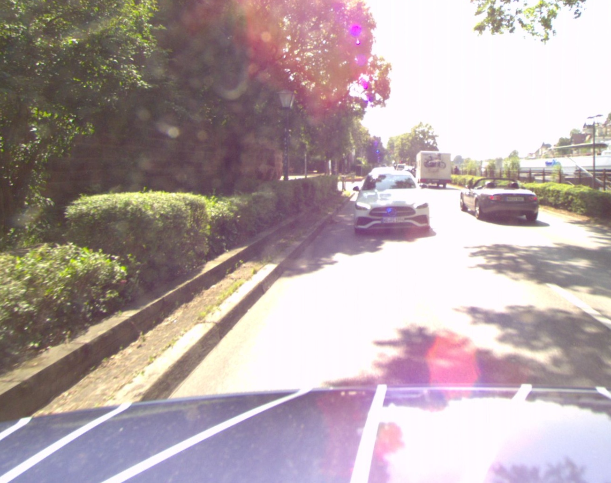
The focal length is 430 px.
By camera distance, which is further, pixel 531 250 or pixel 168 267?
pixel 531 250

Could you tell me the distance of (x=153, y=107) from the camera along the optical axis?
29.5 feet

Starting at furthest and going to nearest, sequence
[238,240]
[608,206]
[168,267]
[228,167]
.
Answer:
[228,167] > [608,206] > [238,240] > [168,267]

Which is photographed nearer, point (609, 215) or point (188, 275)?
point (188, 275)

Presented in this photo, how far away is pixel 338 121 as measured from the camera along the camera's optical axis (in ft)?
61.5

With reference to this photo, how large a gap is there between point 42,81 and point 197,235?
4.15 metres

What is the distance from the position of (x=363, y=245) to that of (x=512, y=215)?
13.0 ft

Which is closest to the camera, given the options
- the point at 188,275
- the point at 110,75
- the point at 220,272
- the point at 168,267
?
the point at 168,267

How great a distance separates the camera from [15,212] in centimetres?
924

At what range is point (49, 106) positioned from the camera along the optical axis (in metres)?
8.05

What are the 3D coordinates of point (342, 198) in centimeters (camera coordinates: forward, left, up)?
(2026, -188, 206)

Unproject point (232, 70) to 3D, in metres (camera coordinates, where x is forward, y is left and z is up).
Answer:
(12.51, 2.07, 5.03)

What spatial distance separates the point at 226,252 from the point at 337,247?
319 cm

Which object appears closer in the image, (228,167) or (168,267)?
(168,267)

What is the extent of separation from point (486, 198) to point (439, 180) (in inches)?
729

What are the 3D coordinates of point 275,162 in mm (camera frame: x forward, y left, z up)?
(27253, 1704, 5013)

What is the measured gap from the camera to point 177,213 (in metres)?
5.16

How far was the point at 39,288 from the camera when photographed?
353cm

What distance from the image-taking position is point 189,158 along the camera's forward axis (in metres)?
20.8

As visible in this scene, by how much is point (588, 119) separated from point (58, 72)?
19.8 m

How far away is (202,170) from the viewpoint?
73.8 ft

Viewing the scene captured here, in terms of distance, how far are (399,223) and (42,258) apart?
6545mm

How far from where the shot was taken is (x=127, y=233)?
453cm
